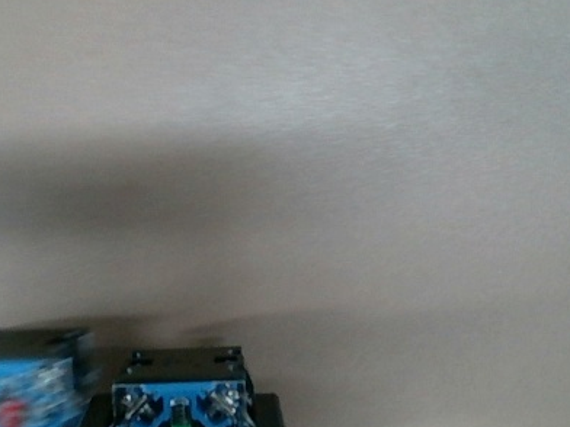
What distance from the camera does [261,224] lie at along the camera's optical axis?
17.5 cm

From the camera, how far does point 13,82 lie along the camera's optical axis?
161mm

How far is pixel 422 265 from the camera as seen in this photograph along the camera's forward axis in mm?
183

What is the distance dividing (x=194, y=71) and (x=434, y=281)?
99mm

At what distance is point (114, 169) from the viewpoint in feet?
0.550

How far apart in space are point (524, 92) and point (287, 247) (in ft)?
0.284

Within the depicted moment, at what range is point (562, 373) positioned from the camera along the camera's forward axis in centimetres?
19.3

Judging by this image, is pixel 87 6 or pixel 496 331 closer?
pixel 87 6

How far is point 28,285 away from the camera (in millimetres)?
168

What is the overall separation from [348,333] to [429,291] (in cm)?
2.9

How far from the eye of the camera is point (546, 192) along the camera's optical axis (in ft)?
0.607

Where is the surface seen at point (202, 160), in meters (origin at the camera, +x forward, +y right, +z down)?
(0.170, -0.025, -0.016)

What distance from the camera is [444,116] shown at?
0.178 m

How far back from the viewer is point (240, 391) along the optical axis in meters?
0.141

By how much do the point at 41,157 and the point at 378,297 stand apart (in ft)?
0.372

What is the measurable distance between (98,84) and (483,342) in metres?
0.146

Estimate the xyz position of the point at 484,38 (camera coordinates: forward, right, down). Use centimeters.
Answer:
(17.7, 6.0, -5.3)

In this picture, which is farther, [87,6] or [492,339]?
[492,339]

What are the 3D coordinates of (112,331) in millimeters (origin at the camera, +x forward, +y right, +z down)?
(174, -55, 38)

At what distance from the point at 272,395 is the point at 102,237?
7.0 centimetres
